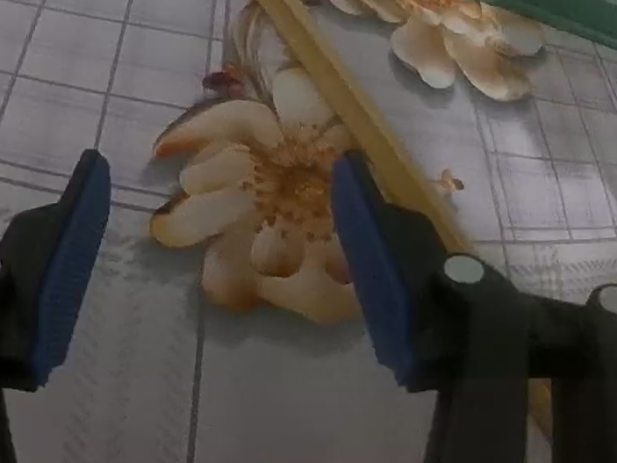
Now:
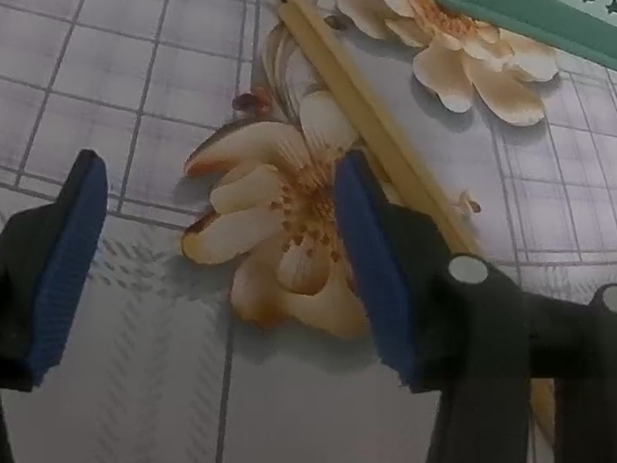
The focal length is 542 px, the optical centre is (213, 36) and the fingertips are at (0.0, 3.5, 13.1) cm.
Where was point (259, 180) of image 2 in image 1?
[230, 160]
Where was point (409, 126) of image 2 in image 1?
[387, 104]
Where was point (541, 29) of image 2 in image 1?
[524, 3]
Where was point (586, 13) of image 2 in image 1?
out of view
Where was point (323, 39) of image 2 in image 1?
[297, 16]
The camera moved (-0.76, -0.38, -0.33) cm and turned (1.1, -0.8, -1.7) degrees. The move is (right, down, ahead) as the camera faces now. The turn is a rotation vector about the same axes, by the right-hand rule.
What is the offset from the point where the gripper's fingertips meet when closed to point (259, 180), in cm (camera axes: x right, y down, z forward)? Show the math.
Same point in image 1: (230, 160)
Lens distortion: small
With the camera's turn undone = (230, 160) rotated by (-1.1, 0.8, 1.7) degrees = (234, 172)
Disparity in x = 234 - 259 = -25 px
Pixels from centre = 234 - 213 = 21 px
Depth = (focal length · move right - pixels from centre · move ahead) / disparity = (542 · (-0.76) - 21 · (-0.33)) / (-25) = (-411.92 - (-6.93)) / (-25) = -404.99 / (-25) = 16.2 cm
Right of the camera = (x - centre x) · depth / focal length = (259 - 213) · 16.2 / 542 = 1.4 cm
Down from the camera = (y - centre y) · depth / focal length = (180 - 36) · 16.2 / 542 = 4.3 cm
Offset = (right, down, depth) - fingertips = (1.4, 4.3, 16.2) - (0.0, 3.5, 13.1) = (1.4, 0.8, 3.1) cm
If I closed now, would that point be between the fingertips? no
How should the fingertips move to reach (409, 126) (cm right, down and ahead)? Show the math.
Same point in image 1: (387, 104)
Lens distortion: too large to triangulate
Estimated depth ≈ 18.1 cm
Right of the camera ≈ 6.9 cm
Down from the camera ≈ 3.2 cm
Offset = (right, down, depth) - fingertips = (6.9, 3.2, 18.1) - (0.0, 3.5, 13.1) = (6.9, -0.3, 5.0) cm
If I closed now, would that point be between the fingertips? no
